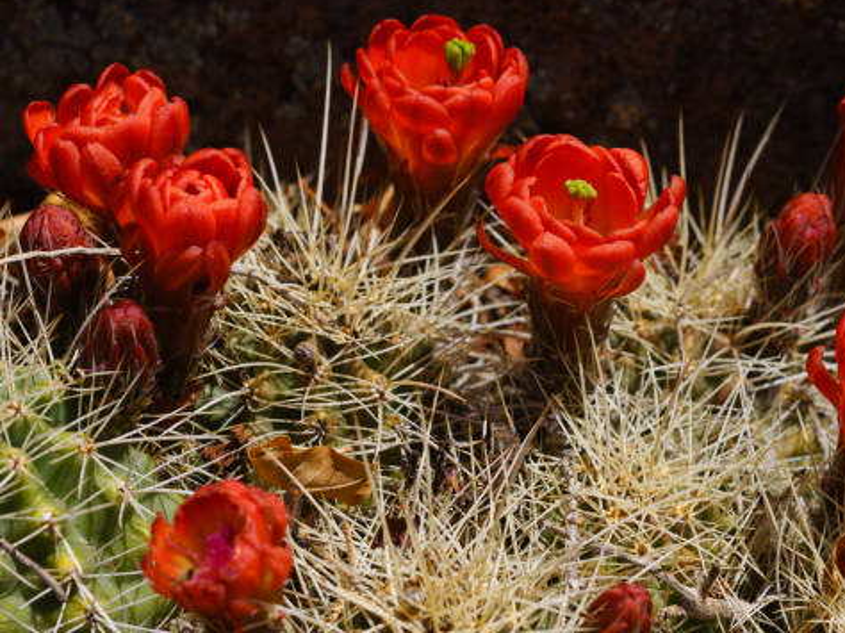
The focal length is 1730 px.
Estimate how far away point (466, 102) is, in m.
0.397
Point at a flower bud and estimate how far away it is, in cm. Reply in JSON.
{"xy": [795, 245], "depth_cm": 42.8}
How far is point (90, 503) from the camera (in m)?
0.365
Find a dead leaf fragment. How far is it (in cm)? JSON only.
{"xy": [311, 469], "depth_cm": 38.3}
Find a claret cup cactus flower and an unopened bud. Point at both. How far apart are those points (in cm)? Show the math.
Claret cup cactus flower: pixel (188, 238), depth ~ 36.9 cm
Unopened bud: pixel (63, 266), depth ~ 38.7 cm
Difference in the image plane ~ 3.2 cm
Depth difference = 38.7 - 36.9 = 1.8 cm
Total distance = sqrt(difference in the image plane**2 + depth difference**2) = sqrt(3.2**2 + 1.8**2) = 3.7 cm
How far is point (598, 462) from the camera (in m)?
0.398
